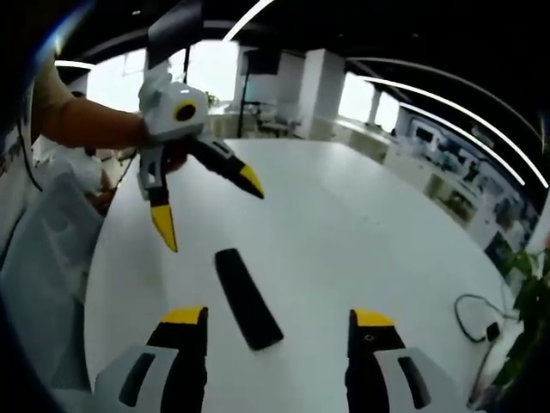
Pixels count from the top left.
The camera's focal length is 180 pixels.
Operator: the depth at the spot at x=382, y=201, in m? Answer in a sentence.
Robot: Looking through the camera, the spot at x=382, y=201 is about 0.516 m away.
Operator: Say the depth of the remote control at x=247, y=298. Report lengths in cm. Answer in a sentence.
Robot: The distance from the camera to the remote control at x=247, y=298 is 21.3 cm.
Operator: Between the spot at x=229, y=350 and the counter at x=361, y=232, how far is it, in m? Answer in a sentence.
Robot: The distance of the counter at x=361, y=232 from the spot at x=229, y=350 is about 0.339 m.
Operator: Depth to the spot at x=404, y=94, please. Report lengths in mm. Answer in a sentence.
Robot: Along the camera's viewing axis, the spot at x=404, y=94 is 3028 mm out.
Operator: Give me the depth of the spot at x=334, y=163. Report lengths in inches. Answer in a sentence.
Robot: The distance between the lens and the spot at x=334, y=163 is 28.2 in.
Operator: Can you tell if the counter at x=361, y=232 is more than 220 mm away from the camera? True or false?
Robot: true
